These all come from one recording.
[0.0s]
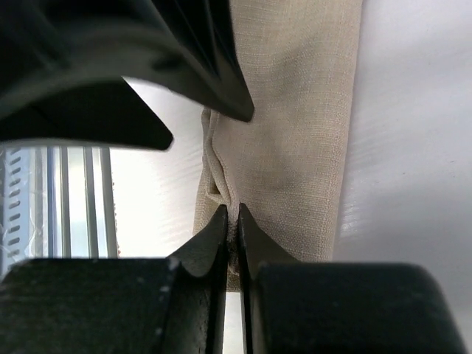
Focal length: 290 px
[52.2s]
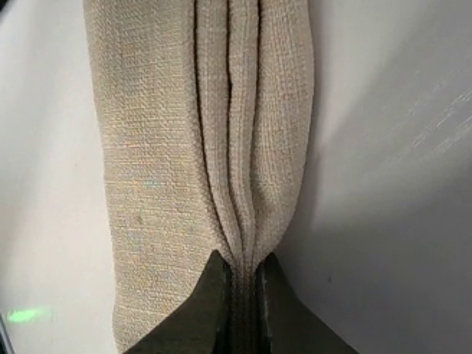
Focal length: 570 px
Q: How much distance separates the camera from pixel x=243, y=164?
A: Approx. 138 mm.
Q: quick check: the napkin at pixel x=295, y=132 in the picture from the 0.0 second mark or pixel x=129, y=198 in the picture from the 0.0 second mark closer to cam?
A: The napkin at pixel x=295, y=132 in the picture from the 0.0 second mark.
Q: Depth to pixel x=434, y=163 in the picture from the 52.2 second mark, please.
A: Approx. 102 mm.
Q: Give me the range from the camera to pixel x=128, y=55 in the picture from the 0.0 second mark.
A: Approx. 68 mm.
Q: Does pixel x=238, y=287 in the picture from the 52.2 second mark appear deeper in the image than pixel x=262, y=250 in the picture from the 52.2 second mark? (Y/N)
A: N.
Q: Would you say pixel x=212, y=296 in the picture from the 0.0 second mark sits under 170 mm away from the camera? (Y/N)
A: Y.
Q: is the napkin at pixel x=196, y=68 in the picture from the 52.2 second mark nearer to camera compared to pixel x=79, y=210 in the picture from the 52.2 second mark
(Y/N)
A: Y.
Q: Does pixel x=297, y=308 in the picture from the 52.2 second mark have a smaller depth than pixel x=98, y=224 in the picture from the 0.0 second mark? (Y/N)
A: Y.
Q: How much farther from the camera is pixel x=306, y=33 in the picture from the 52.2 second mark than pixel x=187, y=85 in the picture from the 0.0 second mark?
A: 31 mm.
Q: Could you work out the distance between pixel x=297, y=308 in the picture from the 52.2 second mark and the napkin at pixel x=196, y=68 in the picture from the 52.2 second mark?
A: Approx. 70 mm.
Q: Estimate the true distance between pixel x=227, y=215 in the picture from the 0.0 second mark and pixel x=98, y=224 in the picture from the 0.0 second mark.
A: Approx. 131 mm.
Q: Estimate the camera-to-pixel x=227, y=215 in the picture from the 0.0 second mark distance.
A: Approx. 134 mm.
